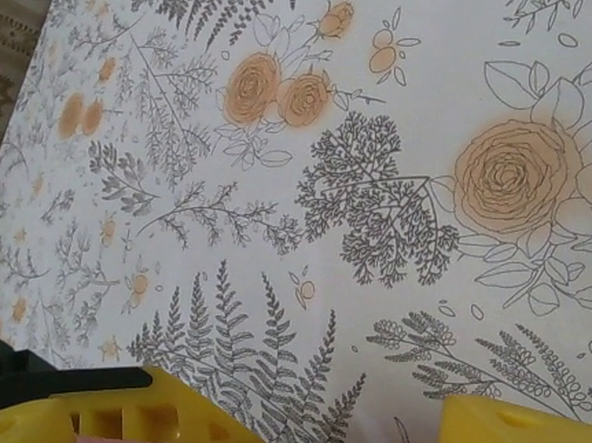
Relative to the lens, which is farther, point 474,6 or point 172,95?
point 172,95

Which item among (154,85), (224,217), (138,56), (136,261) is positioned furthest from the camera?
(138,56)

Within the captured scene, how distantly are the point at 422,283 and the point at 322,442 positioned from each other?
73 mm

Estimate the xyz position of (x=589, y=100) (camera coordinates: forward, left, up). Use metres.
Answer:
(0.174, -0.091, 0.038)

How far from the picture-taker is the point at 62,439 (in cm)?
8.7

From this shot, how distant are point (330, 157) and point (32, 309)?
0.941 feet

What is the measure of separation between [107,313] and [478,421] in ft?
0.93

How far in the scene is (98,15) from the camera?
1.430 feet

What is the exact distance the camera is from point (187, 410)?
140 millimetres

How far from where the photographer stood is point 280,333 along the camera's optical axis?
23.3cm

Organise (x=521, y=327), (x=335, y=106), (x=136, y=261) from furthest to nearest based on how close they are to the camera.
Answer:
(x=136, y=261)
(x=335, y=106)
(x=521, y=327)

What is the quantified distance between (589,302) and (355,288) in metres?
0.08

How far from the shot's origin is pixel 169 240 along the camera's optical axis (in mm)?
299

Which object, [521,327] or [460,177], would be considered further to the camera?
[460,177]

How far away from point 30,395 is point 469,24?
0.19 meters

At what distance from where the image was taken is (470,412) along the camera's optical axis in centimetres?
8.5

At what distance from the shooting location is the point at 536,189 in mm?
178

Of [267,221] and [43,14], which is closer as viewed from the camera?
[267,221]

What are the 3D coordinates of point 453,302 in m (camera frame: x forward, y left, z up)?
(0.187, -0.053, -0.028)

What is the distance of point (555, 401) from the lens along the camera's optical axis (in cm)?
16.1

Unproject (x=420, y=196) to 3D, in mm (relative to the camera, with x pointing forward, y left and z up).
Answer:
(204, -46, 9)

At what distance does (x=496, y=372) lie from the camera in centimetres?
17.3

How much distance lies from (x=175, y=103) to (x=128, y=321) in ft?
0.45
